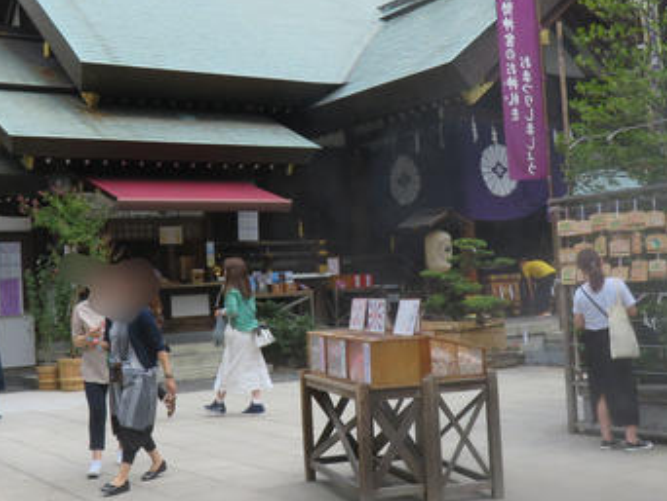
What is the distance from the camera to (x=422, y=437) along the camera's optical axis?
5776mm

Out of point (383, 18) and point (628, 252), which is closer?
point (628, 252)

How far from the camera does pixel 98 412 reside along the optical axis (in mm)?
6922

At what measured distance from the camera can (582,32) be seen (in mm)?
9867

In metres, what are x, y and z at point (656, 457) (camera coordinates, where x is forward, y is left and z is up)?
(7.13, -2.51, -1.61)

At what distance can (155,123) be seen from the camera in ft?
50.9

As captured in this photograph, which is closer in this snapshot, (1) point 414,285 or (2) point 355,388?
(2) point 355,388

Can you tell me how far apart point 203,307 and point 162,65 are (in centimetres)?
437

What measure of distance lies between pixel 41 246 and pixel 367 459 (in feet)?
35.6

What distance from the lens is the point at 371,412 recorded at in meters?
5.61

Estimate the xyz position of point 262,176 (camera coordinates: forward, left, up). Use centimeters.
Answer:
(1702, 135, 140)

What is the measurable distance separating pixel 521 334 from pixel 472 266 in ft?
5.47

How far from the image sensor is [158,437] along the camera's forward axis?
28.7ft

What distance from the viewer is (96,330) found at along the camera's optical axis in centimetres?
685

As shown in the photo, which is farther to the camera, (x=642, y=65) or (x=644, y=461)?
(x=642, y=65)

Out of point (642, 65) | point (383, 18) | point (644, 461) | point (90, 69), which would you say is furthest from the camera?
point (383, 18)

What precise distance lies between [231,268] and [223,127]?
23.1 ft

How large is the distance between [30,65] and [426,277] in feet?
26.7

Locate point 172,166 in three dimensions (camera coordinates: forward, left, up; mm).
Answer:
(15838, 2835, 1475)

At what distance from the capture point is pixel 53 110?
1483 cm

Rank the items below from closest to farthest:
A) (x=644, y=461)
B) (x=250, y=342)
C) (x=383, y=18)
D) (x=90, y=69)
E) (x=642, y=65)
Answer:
(x=644, y=461)
(x=642, y=65)
(x=250, y=342)
(x=90, y=69)
(x=383, y=18)

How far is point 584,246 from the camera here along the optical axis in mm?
7779

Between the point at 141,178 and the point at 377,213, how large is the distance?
465 centimetres
